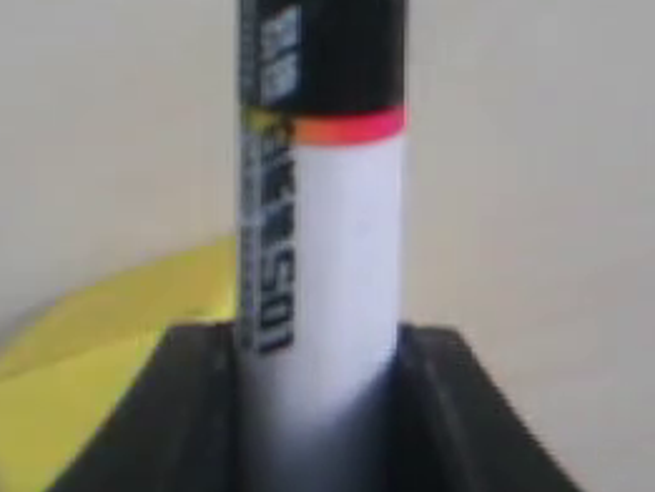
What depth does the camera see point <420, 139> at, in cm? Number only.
26.4
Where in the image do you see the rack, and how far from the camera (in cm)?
Rack not found
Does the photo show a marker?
Yes
